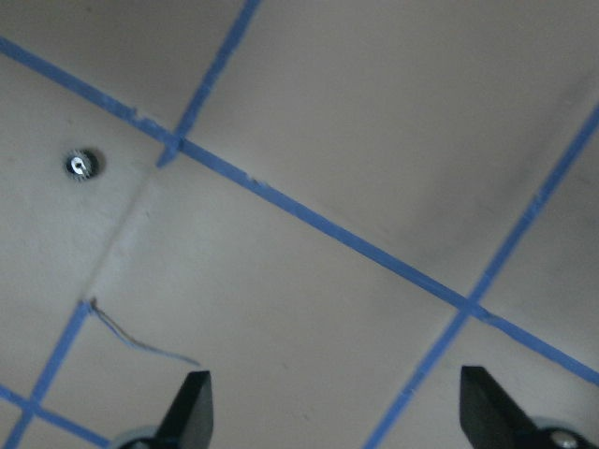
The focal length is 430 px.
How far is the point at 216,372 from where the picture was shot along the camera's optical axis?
331 millimetres

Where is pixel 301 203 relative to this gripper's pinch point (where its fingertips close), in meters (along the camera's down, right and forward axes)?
(-0.073, -0.013, 0.150)

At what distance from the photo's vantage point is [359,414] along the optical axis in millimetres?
337

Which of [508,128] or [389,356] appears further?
[389,356]

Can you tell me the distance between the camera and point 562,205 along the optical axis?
31.0 centimetres

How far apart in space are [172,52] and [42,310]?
0.212 metres

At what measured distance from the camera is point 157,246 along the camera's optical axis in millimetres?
315

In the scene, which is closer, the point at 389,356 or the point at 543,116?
the point at 543,116

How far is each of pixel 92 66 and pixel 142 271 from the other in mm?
147

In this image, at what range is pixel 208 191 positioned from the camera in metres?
0.308

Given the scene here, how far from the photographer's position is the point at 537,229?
0.313 m

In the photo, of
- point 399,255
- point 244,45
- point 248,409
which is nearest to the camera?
point 244,45

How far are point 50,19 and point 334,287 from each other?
269 mm

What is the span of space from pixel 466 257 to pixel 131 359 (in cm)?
26.3

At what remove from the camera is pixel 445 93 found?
11.69 inches

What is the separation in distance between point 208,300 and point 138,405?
10.3cm

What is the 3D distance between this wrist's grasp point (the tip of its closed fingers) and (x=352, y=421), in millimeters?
205

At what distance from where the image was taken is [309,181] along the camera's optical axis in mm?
307

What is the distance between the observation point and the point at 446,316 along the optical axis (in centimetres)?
32.4

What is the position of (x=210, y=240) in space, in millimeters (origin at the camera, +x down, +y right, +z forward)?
(14, -69, 314)

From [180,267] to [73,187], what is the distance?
94 mm

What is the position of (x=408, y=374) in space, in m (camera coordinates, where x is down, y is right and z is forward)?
(0.118, 0.079, 0.332)

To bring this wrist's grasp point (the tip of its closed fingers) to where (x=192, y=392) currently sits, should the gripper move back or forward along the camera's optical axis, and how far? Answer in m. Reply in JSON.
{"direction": "back", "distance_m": 0.035}

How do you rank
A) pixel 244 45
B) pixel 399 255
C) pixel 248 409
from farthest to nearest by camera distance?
pixel 248 409 → pixel 399 255 → pixel 244 45

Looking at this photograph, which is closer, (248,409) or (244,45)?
(244,45)

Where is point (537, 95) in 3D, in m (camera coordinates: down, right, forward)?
(-0.087, 0.160, 0.297)

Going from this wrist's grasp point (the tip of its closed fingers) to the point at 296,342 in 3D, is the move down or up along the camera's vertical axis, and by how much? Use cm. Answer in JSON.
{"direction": "down", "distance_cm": 3.2}
